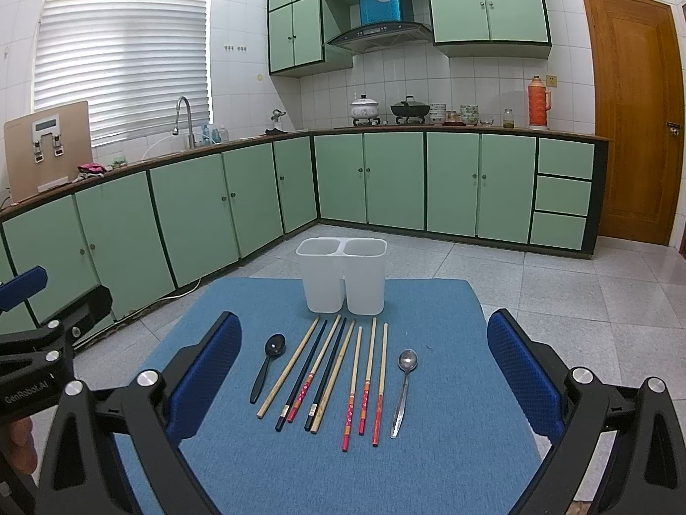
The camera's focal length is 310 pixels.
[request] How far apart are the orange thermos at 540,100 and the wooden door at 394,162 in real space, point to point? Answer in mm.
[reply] 1070 millimetres
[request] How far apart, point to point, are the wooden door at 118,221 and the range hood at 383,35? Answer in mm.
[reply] 2045 millimetres
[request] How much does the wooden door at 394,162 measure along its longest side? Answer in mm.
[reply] 678 millimetres
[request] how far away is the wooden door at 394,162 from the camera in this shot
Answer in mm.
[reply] 2078 millimetres
